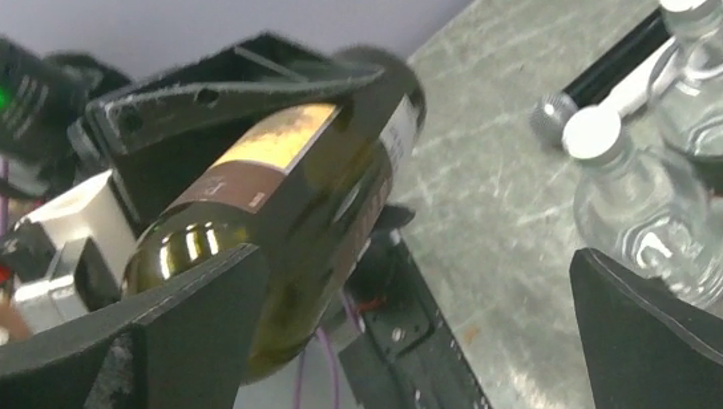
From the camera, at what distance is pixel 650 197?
1.121ft

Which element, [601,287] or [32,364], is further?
[601,287]

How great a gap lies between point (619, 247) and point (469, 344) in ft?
0.780

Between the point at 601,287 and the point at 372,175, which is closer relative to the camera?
the point at 601,287

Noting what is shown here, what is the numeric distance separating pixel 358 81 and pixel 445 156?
41.8 centimetres

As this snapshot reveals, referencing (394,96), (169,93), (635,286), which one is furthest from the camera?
(394,96)

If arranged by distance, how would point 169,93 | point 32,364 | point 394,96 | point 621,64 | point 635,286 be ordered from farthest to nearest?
point 621,64 > point 394,96 > point 169,93 > point 635,286 > point 32,364

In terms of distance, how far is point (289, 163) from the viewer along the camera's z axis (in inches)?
9.34

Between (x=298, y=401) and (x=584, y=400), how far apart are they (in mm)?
318

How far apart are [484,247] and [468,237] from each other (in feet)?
0.078

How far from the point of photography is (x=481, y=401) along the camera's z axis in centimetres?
53.6

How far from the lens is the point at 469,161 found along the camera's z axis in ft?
2.144

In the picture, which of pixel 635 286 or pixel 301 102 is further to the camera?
pixel 301 102

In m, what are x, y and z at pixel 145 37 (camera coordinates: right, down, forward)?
(-0.246, -0.193, 0.691)

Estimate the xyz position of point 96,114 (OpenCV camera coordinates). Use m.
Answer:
(-0.111, -0.038, 0.257)

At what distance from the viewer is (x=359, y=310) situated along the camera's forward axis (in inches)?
25.54

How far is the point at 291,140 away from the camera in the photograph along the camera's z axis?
0.250 m

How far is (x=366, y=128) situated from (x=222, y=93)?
0.066 meters

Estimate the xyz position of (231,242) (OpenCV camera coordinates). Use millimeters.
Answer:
(-45, 13, 211)

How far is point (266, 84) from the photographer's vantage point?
0.900ft

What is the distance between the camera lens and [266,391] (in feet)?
2.298

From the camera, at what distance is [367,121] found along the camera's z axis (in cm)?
27.4

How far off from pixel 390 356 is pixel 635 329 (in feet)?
1.746
